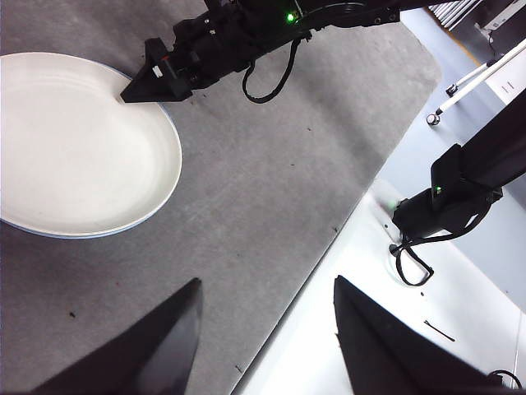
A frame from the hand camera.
What's the distance from the claw tips to the white plate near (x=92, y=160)? [mm] Just the number. 300
